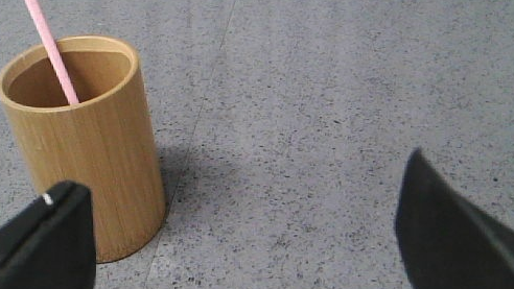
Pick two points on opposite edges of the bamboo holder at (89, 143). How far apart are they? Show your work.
Actual size ≈ 7.5 cm
Edges: (29, 171), (149, 123)
Apparent size = √((149 − 29)² + (171 − 123)²) = 129 px
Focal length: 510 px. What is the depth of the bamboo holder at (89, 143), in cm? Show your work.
Depth = focal length × actual size / apparent size = 510 × 7.5 / 129 = 29.7 cm
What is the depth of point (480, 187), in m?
0.379
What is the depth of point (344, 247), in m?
0.343
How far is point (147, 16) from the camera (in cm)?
63.2
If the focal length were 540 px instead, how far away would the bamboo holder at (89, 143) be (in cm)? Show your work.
Depth = focal length × actual size / apparent size = 540 × 7.5 / 129 = 31.4 cm
